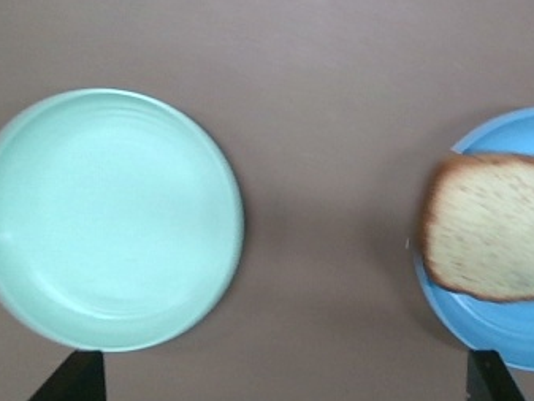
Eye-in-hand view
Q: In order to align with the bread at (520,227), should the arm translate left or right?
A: Pretty sure it's right.
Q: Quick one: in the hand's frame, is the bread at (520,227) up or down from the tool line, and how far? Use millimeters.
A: You'd move 33mm down.
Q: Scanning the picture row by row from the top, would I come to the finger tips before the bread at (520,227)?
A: No.
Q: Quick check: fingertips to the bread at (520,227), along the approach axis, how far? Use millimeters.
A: It's 281mm.
